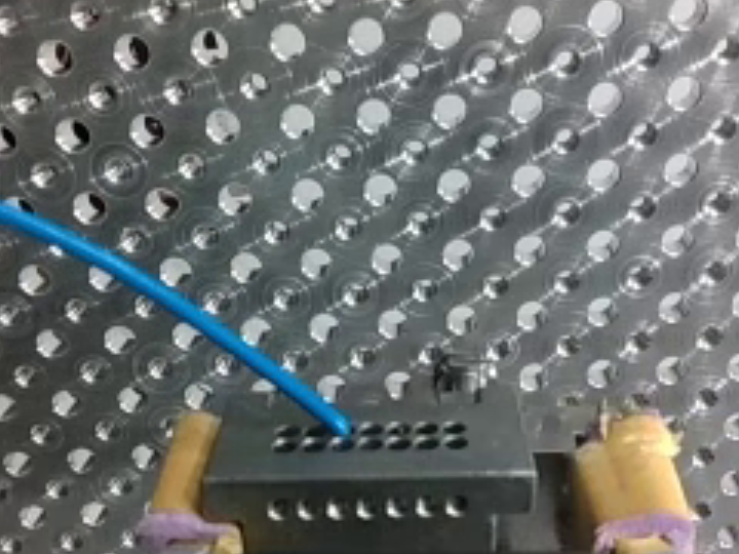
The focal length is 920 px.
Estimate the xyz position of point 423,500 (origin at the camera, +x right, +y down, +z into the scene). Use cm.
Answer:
(0.7, 3.0, 12.3)

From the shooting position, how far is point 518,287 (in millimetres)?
262

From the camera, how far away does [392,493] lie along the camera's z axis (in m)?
0.12

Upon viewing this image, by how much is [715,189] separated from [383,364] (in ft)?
0.35

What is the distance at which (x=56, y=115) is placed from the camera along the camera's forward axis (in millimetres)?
251

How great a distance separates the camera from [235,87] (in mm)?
245

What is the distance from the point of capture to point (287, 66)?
24.3cm

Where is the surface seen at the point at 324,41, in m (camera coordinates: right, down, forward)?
(-0.011, -0.060, 0.240)

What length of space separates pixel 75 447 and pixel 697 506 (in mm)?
195

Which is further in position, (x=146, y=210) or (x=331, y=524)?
(x=146, y=210)

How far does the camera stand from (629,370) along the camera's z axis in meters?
0.27

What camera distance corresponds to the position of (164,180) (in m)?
0.26

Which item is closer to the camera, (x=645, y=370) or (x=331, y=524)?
(x=331, y=524)

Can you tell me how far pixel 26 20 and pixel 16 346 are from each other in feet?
0.31

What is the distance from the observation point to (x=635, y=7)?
23.4cm

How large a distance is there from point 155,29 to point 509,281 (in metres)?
0.12

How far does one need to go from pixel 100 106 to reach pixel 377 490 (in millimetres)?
164

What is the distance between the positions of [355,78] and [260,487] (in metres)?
0.14

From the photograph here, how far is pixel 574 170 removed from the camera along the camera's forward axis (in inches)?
9.80

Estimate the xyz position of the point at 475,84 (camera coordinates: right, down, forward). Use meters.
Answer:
(0.028, -0.050, 0.242)

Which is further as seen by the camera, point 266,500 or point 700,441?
point 700,441
